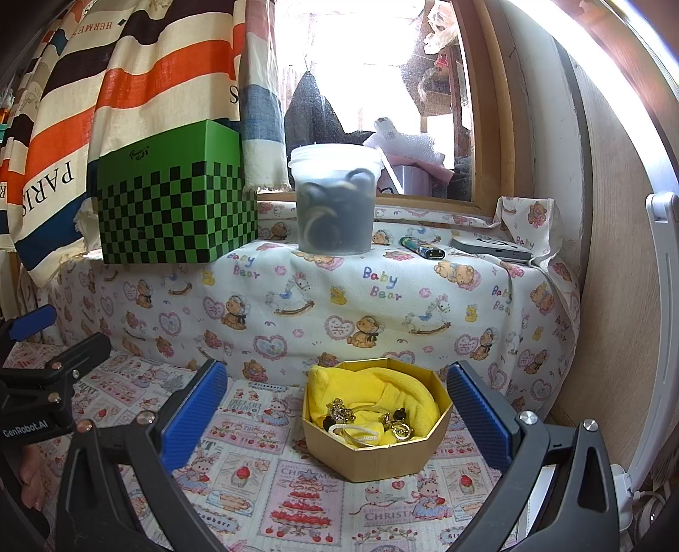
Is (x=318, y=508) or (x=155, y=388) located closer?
(x=318, y=508)

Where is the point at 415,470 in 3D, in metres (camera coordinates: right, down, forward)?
(0.057, 0.136, 0.151)

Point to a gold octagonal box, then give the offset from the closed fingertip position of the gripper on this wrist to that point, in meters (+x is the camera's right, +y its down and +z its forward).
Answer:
(373, 456), offset (0.022, 0.075, 0.013)

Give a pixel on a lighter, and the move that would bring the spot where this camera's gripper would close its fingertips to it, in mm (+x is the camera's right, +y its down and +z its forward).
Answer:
[422, 248], offset (83, -74, 120)

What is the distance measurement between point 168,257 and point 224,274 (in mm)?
62

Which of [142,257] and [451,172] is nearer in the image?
[142,257]

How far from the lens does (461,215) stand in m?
0.328

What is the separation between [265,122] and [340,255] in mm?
166

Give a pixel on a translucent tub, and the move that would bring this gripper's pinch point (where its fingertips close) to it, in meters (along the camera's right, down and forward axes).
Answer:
(335, 199), offset (-0.004, -0.115, 0.098)

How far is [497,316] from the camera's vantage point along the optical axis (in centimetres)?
23.4

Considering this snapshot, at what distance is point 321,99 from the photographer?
602 mm

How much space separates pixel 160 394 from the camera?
0.221 meters

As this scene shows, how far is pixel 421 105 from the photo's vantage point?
611 mm

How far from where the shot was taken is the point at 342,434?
17.1cm

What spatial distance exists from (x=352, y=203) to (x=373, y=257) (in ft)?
0.177

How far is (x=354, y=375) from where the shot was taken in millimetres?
238

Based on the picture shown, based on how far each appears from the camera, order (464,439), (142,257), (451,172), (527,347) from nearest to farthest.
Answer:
(464,439), (142,257), (527,347), (451,172)

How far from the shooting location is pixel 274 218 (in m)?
0.329

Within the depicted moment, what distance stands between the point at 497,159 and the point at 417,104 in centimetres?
44.8

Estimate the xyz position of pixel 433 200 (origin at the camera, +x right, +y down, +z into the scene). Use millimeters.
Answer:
(144, -129, 357)

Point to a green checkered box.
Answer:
[174,199]
